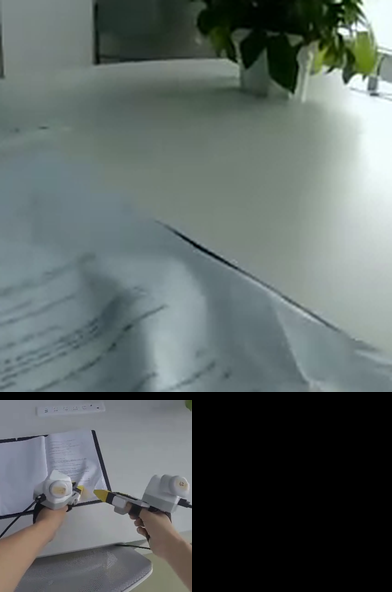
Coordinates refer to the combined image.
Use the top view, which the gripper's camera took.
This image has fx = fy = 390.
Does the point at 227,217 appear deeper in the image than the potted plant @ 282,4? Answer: no
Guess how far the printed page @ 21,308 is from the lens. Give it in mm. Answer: That's 156 millimeters.
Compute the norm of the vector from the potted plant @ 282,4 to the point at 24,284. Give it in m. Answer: Close to 0.610 meters.
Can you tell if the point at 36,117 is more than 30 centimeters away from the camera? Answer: yes
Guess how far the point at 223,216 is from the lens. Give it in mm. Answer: Somewhere near 269 millimeters.
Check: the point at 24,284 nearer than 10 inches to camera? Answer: yes
